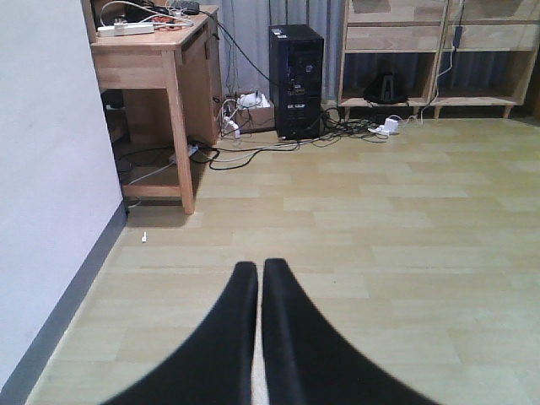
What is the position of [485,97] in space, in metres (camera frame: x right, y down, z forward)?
(1.501, -0.595, 2.813)

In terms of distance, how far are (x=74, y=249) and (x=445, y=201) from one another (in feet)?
5.084

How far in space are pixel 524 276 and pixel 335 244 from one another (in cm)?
65.4

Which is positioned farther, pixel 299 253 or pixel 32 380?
pixel 299 253

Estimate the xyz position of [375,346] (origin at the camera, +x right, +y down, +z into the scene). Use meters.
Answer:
(0.330, 0.466, 1.220)

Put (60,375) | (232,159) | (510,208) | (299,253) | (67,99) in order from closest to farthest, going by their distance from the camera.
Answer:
(60,375), (67,99), (299,253), (510,208), (232,159)

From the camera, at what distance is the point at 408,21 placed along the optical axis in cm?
252.4

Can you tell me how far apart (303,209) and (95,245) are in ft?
2.869

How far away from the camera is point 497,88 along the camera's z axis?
2.962m

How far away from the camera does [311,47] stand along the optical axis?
7.587ft

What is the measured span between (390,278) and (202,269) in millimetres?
672

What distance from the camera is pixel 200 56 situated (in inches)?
90.04

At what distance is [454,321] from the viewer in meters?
1.295

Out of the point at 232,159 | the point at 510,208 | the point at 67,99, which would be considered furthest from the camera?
the point at 232,159

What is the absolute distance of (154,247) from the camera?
165.0 centimetres

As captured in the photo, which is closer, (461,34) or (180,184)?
(180,184)

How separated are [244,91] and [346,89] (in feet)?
2.459

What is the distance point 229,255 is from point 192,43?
0.958 meters

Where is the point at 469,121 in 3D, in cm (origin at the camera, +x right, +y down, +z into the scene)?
(138.3, -43.3, 279.0)

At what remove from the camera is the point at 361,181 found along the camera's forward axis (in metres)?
2.098

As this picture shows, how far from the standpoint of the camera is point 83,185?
1.419 metres

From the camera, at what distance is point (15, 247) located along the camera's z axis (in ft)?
3.439

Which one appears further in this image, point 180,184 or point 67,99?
point 180,184
